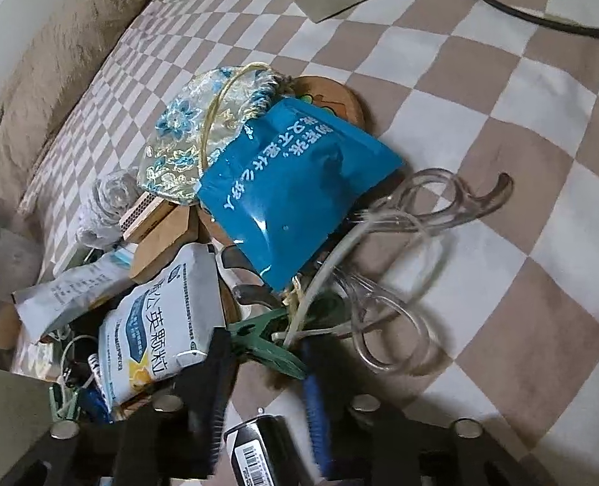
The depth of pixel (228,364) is 0.099m.
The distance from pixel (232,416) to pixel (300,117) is 0.128m.
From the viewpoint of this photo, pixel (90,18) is 0.542m away.
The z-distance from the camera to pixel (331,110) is 0.144m.
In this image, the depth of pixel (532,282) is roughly 0.085m.
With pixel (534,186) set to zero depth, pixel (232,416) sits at 0.038m.
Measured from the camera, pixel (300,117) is 0.131m away.
